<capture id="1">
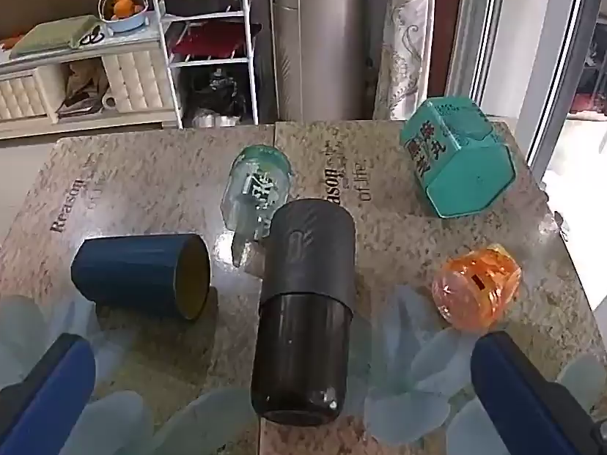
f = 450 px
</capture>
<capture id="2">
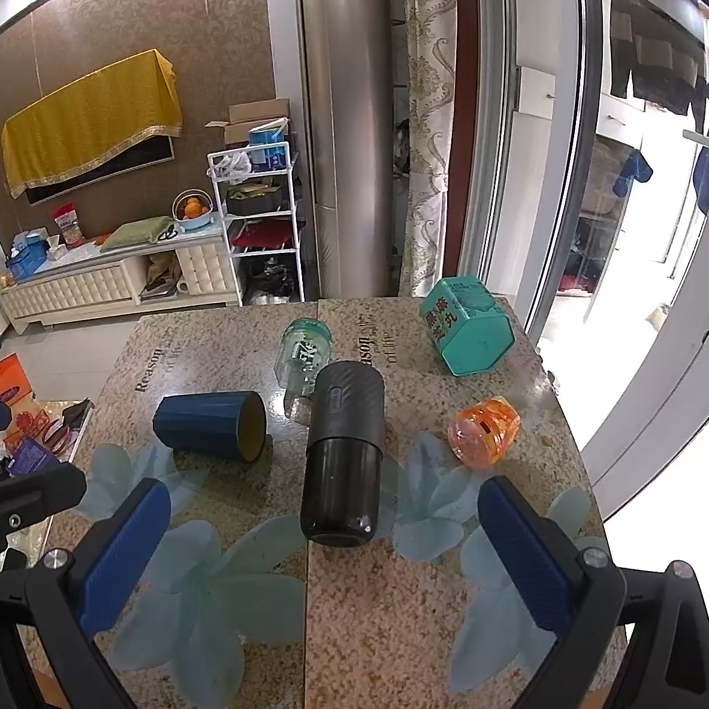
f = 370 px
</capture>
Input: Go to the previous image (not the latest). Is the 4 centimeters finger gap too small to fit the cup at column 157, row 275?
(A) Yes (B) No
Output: A
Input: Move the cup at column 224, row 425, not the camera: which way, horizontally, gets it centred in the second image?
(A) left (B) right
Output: B
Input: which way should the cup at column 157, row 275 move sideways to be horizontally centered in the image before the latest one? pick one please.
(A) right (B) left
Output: A
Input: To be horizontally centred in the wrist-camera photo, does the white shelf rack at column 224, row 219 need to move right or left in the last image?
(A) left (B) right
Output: B
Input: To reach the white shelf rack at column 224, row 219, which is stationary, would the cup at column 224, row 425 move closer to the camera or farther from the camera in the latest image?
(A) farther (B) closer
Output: A
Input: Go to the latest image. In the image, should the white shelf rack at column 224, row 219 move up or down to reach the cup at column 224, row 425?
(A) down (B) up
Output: A
